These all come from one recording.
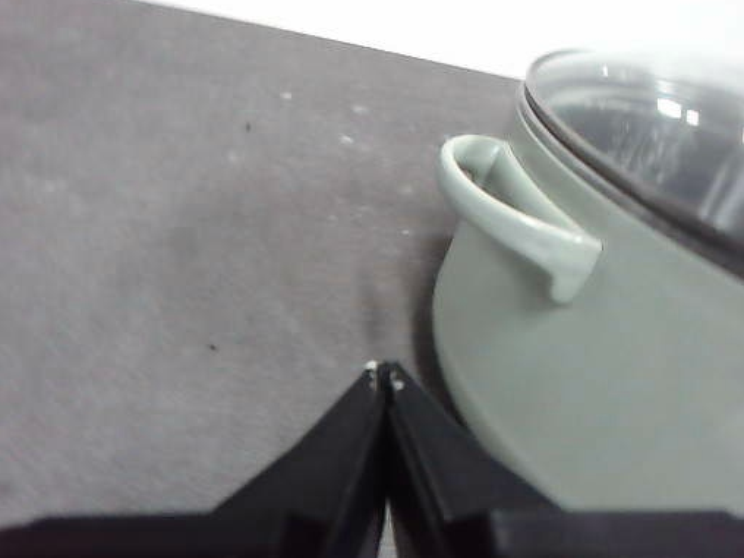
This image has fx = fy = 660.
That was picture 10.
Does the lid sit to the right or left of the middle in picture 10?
Right.
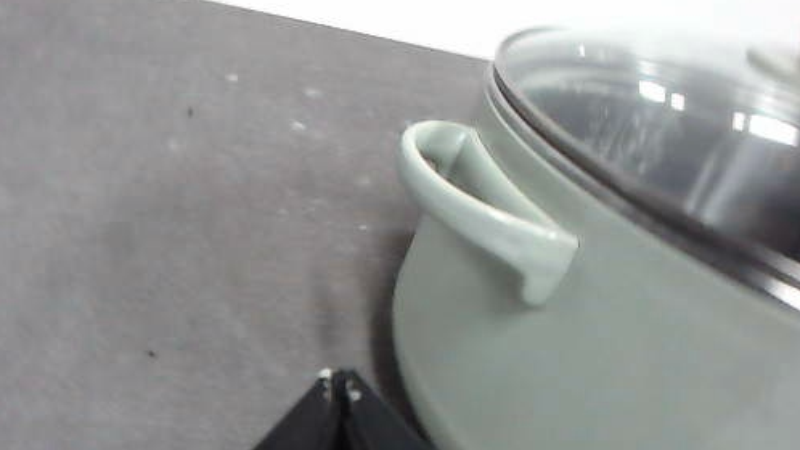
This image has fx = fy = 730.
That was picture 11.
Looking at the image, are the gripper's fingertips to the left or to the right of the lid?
Left.
